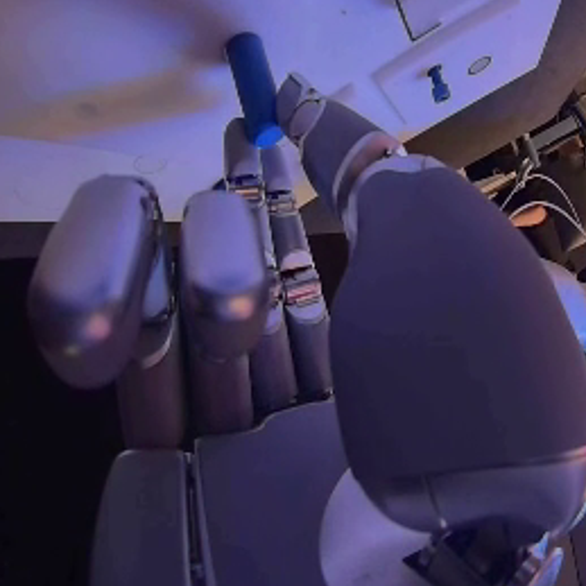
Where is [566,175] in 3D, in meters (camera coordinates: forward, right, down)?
(1.054, 1.362, -0.419)

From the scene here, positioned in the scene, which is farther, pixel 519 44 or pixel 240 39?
pixel 519 44

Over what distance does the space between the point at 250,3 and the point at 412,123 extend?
0.22 m

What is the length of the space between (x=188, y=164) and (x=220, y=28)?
0.11 meters

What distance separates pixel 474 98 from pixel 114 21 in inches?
12.71

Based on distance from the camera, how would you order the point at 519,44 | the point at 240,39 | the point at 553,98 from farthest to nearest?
the point at 553,98
the point at 519,44
the point at 240,39

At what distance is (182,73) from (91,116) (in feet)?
0.17

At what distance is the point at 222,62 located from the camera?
0.13 m

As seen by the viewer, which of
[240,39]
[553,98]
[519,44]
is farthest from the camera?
[553,98]

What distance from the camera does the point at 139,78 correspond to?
0.12 m

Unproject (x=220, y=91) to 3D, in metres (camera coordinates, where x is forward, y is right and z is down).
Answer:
(0.152, -0.043, -0.087)

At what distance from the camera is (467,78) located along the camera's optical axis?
0.20 metres

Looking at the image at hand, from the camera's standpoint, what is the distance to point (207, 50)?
0.400 feet

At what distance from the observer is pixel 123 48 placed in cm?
10.3

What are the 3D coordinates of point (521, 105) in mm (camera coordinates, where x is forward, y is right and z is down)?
(325, 337, -215)

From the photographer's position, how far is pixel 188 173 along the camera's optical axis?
8.73 inches

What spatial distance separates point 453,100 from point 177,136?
9.97 inches

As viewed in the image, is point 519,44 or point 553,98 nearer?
point 519,44

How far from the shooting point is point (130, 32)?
0.10 meters

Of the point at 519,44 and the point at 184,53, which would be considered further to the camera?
the point at 519,44

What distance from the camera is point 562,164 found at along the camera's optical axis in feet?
3.49

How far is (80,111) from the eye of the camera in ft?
0.40

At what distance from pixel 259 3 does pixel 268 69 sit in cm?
2.7
